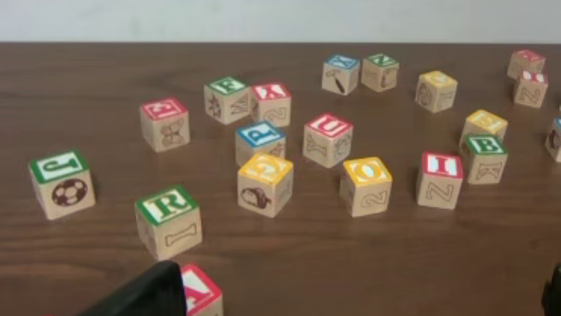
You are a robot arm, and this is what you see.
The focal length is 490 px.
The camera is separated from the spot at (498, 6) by 0.626 meters.
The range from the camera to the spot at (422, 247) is 0.338 meters.
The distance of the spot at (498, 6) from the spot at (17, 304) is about 0.617 meters.
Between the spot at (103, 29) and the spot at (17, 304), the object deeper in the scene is the spot at (103, 29).
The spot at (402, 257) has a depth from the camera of 0.331 meters.
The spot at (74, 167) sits 0.356 meters from the camera.
